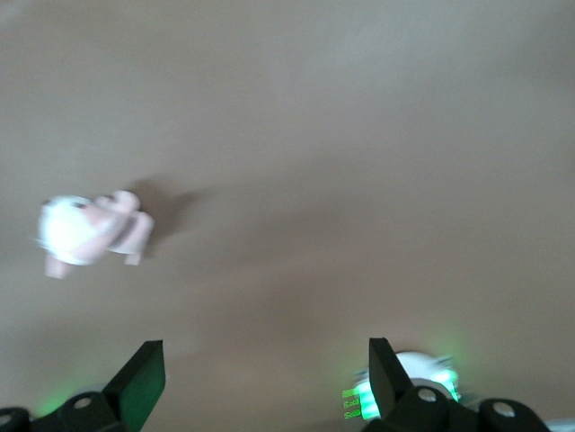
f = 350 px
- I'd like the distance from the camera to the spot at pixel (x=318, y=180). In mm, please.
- Around 621mm.
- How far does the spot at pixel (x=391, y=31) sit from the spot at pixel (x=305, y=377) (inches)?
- Roughly 27.3in.
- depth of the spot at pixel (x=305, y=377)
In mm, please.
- I'd say 767mm.
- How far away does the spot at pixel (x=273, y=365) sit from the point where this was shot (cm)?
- Somewhere near 76.9cm.
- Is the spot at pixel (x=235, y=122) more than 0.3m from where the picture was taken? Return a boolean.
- True
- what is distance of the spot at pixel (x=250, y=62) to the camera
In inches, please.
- Around 22.6in.
